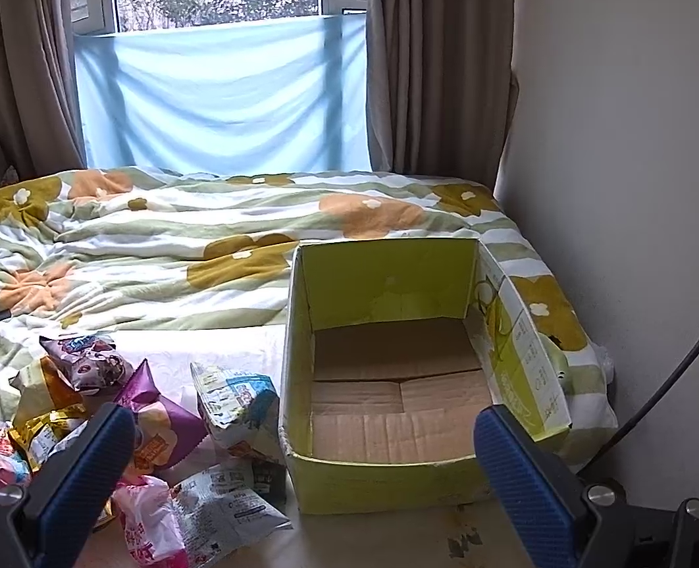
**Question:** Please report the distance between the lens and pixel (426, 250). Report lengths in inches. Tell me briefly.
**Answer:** The z-distance from the camera to pixel (426, 250) is 20.4 inches.

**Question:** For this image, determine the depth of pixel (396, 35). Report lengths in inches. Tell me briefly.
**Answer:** The camera is separated from pixel (396, 35) by 46.5 inches.

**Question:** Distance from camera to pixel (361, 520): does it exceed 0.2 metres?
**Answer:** yep

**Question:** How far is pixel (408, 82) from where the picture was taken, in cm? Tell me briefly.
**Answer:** Seen from the camera, pixel (408, 82) lies at a depth of 128.2 centimetres.

